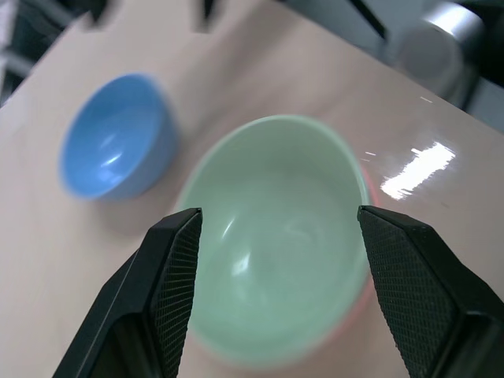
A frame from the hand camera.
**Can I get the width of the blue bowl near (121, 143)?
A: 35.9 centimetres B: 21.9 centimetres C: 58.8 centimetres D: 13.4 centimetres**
D

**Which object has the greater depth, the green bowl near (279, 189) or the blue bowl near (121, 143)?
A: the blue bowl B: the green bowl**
A

